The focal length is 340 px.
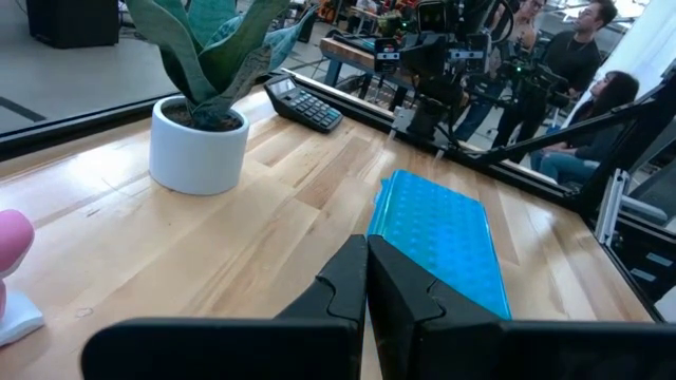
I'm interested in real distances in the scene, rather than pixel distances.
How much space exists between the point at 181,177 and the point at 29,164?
0.134m

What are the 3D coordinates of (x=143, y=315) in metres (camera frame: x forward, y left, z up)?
(0.234, 0.136, -0.084)

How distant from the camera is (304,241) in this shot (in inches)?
13.88

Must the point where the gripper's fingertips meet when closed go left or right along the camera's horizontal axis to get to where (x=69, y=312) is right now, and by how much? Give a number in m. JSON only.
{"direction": "left", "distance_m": 0.186}

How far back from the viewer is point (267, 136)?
1.755ft

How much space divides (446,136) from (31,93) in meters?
2.491

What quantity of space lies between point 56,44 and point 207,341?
3462 mm

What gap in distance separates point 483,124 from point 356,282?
721 mm

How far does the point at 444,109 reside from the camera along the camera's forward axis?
68.6 centimetres

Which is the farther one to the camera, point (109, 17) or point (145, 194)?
point (109, 17)

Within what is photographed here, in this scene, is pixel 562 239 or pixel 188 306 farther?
pixel 562 239

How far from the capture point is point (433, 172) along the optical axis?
0.628m

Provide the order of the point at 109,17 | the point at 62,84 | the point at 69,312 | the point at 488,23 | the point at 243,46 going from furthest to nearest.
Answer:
the point at 109,17 → the point at 62,84 → the point at 488,23 → the point at 243,46 → the point at 69,312

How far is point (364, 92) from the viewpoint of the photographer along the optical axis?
208.7cm

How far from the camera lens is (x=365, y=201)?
0.462 m

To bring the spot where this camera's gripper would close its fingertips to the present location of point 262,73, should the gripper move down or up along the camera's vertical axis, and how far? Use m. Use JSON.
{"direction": "up", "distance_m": 0.131}

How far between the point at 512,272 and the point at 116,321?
41.8 centimetres

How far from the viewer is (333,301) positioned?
0.210 ft

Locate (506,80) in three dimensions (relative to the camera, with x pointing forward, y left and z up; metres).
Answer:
(0.556, -0.271, 0.184)

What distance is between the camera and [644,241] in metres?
0.677

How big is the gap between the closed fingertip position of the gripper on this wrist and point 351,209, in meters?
0.323

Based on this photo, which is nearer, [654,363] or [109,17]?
[654,363]

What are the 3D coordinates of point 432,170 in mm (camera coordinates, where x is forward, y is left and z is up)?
(636, -171, 42)

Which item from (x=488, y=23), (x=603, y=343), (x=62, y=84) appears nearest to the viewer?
(x=603, y=343)

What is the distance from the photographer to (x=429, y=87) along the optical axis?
663mm

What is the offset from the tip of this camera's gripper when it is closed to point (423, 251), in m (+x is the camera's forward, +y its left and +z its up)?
(0.190, -0.062, -0.032)

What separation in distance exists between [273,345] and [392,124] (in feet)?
2.424
